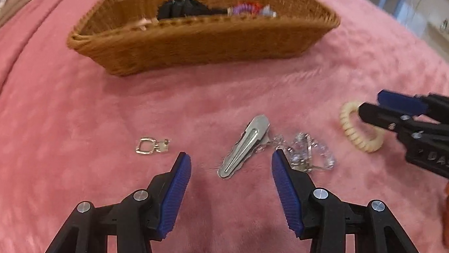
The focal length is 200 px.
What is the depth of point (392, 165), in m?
0.136
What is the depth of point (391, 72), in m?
0.236
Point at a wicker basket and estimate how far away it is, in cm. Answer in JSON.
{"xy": [199, 46], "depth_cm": 17.9}
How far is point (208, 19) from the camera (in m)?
0.152
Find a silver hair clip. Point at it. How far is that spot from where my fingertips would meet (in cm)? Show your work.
Where the fingertips would meet: at (232, 158), depth ≈ 13.1 cm
Silver hair clip: at (244, 146), depth ≈ 14.0 cm
Ahead = object depth − fingertip depth = 14.0 − 13.1 = 0.9 cm
Right of the fingertips ≈ 0.9 cm
Down from the fingertips ≈ -0.6 cm
Total distance = √(ahead² + right² + down²) = √(0.9² + 0.9² + (-0.6)²) = 1.4 cm
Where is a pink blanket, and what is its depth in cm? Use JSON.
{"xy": [68, 118], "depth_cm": 14.6}
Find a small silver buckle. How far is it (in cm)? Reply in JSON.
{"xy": [149, 146], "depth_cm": 14.0}
